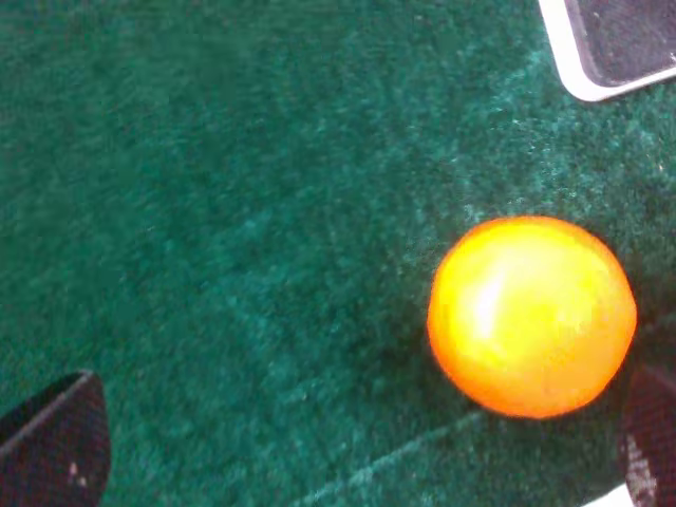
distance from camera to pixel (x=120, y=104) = 26 cm
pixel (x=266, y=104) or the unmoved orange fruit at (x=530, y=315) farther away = pixel (x=266, y=104)
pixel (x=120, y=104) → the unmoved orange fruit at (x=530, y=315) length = 18 cm
